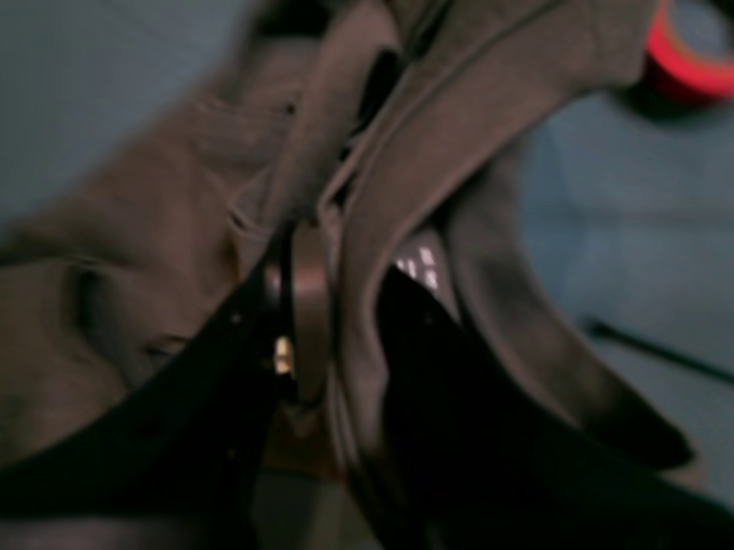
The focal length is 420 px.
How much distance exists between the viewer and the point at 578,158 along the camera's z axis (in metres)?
0.150

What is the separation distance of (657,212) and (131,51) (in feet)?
0.754

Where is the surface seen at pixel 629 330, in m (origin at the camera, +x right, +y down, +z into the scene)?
(0.090, 0.019, 0.152)

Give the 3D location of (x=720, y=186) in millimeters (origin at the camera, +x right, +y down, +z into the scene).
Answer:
(111, -28, 141)

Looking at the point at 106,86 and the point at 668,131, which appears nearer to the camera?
the point at 668,131

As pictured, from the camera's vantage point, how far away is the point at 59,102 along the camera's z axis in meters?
0.205

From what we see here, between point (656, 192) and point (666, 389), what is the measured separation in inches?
2.62

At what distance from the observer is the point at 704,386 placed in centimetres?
14.8

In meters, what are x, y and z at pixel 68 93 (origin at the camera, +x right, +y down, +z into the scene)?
(-0.154, -0.094, 0.203)

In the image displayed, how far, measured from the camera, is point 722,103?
5.44 inches

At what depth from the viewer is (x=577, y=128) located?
14.8 cm

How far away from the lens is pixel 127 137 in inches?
7.66

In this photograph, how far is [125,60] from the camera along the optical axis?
7.57 inches

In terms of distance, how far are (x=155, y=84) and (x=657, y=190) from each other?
0.689 ft

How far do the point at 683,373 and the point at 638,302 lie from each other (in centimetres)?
2.8

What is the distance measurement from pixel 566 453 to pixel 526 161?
120 mm

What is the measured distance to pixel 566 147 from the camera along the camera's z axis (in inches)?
5.91

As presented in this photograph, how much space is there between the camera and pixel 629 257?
15.0 cm

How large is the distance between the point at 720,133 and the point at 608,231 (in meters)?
0.042

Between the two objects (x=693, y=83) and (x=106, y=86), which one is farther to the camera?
(x=106, y=86)
